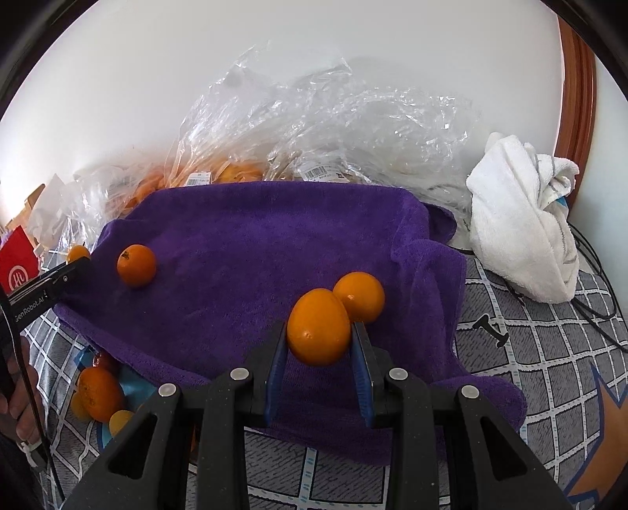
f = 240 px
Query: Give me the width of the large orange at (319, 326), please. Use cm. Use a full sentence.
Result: The span of the large orange at (319, 326) from edge to edge is 2.9 cm.
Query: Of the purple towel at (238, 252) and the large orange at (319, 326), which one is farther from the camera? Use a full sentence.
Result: Of the pair the large orange at (319, 326) and the purple towel at (238, 252), the one farther out is the purple towel.
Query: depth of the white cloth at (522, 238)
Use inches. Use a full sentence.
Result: Looking through the camera, the white cloth at (522, 238) is about 5.5 in away.
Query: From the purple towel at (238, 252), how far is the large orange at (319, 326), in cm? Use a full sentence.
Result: The straight-line distance between the purple towel at (238, 252) and the large orange at (319, 326) is 13.9 cm.
